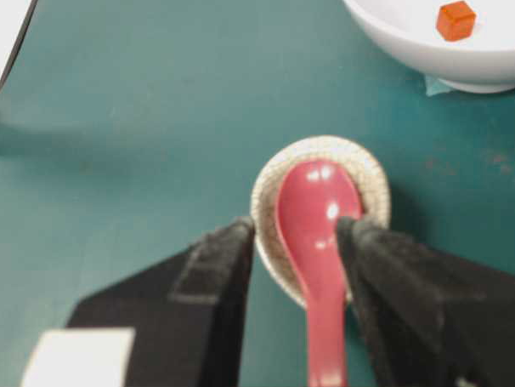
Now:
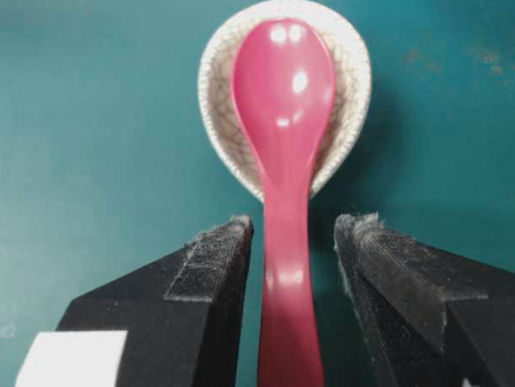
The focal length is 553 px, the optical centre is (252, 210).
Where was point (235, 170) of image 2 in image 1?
[285, 286]
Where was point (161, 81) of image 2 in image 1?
[224, 209]
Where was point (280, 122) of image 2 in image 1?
[317, 245]
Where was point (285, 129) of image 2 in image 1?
[322, 251]
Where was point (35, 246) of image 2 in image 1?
hidden
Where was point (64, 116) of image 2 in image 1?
[151, 246]
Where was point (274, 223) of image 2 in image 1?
[314, 333]
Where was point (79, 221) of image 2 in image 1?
hidden
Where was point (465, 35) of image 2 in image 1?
[475, 140]
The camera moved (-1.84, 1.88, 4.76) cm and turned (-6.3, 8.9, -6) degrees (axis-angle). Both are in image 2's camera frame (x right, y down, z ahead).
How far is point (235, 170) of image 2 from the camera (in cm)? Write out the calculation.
Same point in image 1: (285, 286)
Lens distortion: small
Corrected for the turn = (285, 286) rotated by (6.3, -8.9, 6) degrees = (194, 223)
Parallax in y = 223 − 170 = 53 px
Pixels from centre = 223 − 210 = 13 px
Depth = (focal length × move down − pixels from centre × move ahead) / parallax = (553 × 1.88 − 13 × 4.76) / 53 = (1039.64 − 61.88) / 53 = 977.76 / 53 = 18.4 cm
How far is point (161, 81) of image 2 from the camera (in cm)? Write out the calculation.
Same point in image 1: (224, 209)
Lens distortion: small
Corrected for the turn = (224, 209) rotated by (6.3, -8.9, 6) degrees = (140, 140)
Parallax in y = 140 − 81 = 59 px
Pixels from centre = 140 − 210 = -70 px
Depth = (focal length × move down − pixels from centre × move ahead) / parallax = (553 × 1.88 − (-70) × 4.76) / 59 = (1039.64 − (-333.2)) / 59 = 1372.84 / 59 = 23.3 cm
